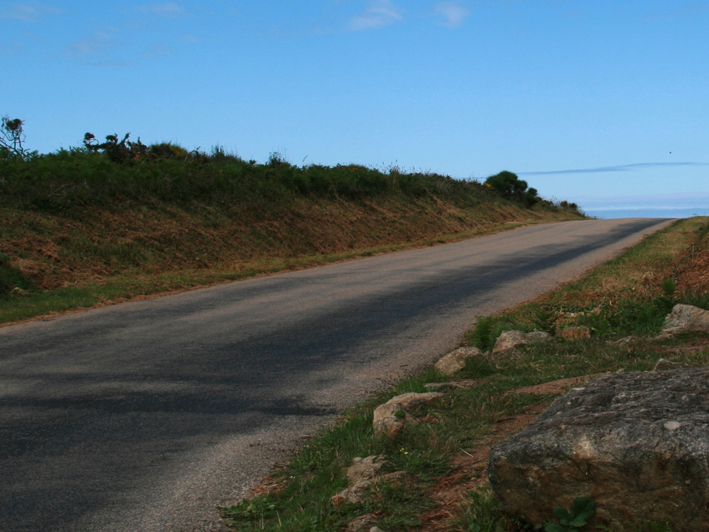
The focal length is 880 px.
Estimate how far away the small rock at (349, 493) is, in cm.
480.1
